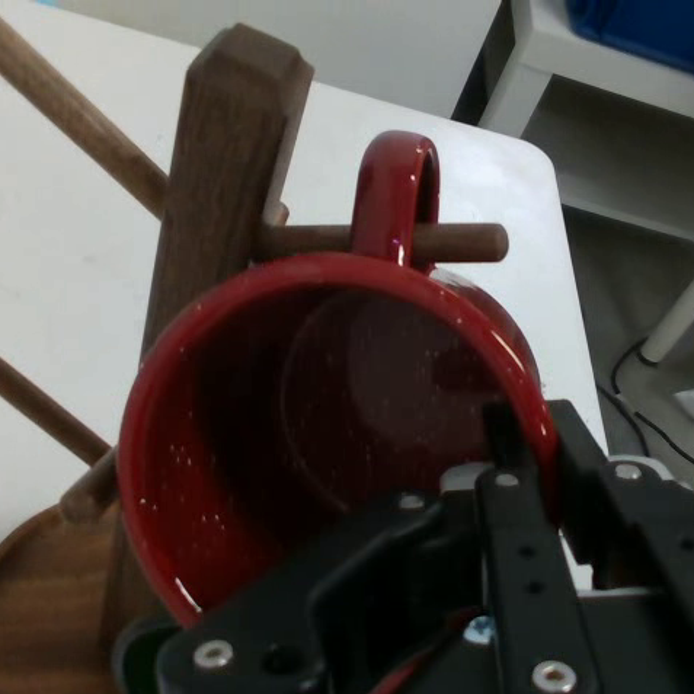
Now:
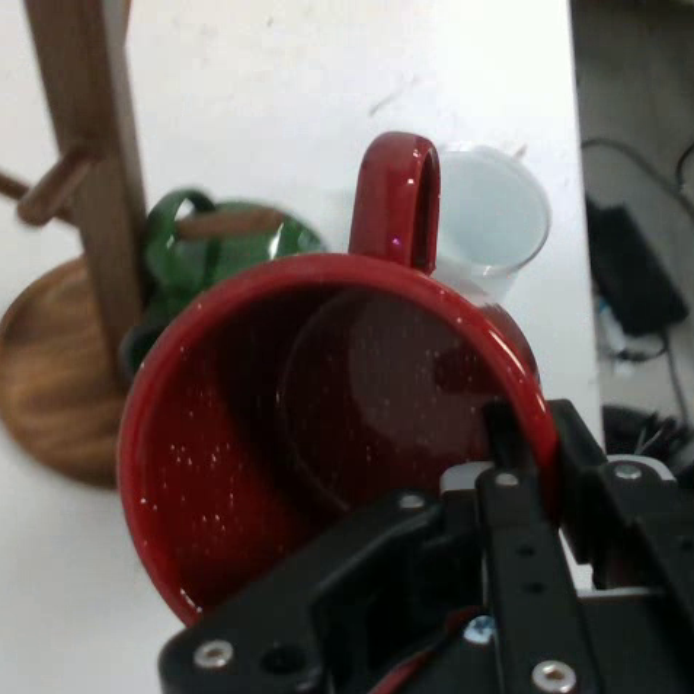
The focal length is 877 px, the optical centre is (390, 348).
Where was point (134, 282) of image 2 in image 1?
hidden
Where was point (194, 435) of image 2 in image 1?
moved
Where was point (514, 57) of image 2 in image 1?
[524, 289]
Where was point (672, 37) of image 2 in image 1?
[600, 251]
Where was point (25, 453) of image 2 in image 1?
out of view
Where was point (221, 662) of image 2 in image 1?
on the gripper
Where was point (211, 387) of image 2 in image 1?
moved
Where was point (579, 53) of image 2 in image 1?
hidden
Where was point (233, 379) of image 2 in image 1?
moved
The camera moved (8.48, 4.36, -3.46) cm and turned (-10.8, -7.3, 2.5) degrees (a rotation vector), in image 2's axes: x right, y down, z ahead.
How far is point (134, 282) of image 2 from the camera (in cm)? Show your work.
Match in image 1: hidden, so can't triangulate
Depth ≈ 37.8 cm
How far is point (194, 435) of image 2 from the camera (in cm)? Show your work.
Match in image 1: it moved, so can't triangulate
Depth ≈ 21.9 cm
